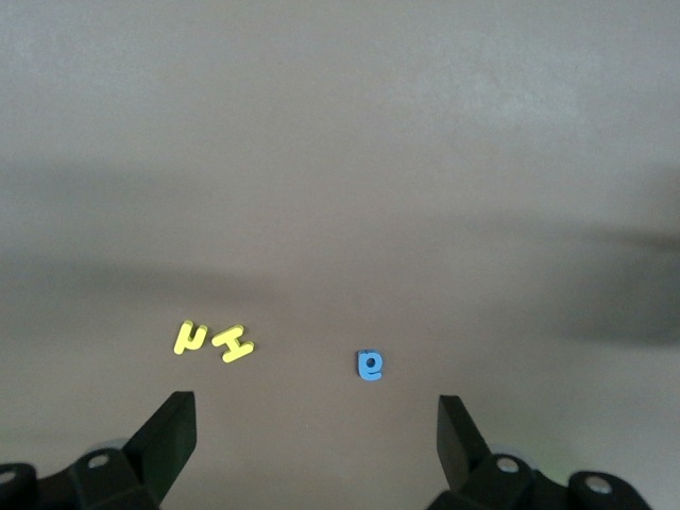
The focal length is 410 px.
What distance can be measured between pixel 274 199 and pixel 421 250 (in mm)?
146

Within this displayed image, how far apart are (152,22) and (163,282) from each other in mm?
215

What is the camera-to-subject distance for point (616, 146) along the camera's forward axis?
385mm

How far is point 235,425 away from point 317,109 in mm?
328

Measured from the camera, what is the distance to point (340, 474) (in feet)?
1.538

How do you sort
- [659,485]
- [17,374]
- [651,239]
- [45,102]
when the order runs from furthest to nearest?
[659,485], [651,239], [17,374], [45,102]

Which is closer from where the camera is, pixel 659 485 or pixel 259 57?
pixel 259 57

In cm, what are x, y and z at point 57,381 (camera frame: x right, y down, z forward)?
(-28.0, 12.0, 40.0)

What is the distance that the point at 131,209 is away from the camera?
0.357 metres

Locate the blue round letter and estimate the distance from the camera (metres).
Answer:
(369, 366), 0.423 metres

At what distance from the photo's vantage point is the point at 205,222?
0.367m

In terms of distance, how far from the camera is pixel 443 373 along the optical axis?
1.450 feet

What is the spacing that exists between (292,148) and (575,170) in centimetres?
26.6

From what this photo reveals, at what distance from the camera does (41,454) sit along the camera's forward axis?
0.423 m

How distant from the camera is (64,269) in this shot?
0.367m

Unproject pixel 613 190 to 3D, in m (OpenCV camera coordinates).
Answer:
(0.264, -0.067, 0.398)

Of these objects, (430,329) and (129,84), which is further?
(430,329)

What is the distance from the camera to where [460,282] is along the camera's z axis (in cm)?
41.1
